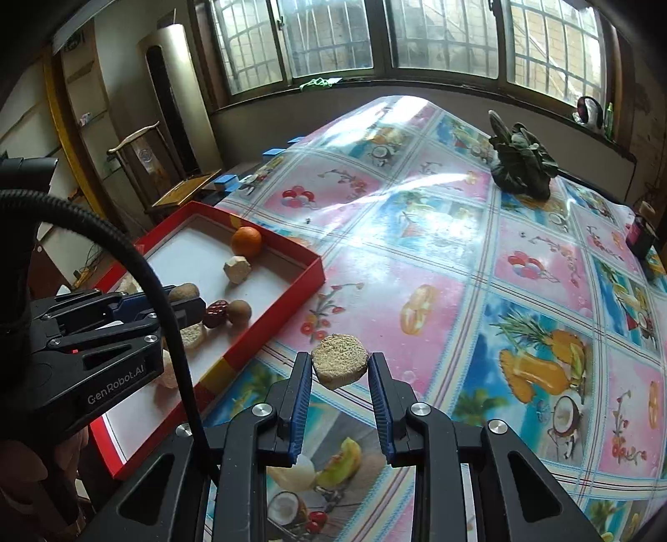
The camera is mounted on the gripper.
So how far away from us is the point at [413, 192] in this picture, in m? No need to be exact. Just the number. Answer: 0.32
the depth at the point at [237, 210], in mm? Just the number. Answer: 333
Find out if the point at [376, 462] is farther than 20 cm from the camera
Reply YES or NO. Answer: NO
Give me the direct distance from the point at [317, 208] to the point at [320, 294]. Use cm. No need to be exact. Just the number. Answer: 15
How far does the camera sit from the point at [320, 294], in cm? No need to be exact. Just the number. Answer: 23
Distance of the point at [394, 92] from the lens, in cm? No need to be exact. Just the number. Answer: 93
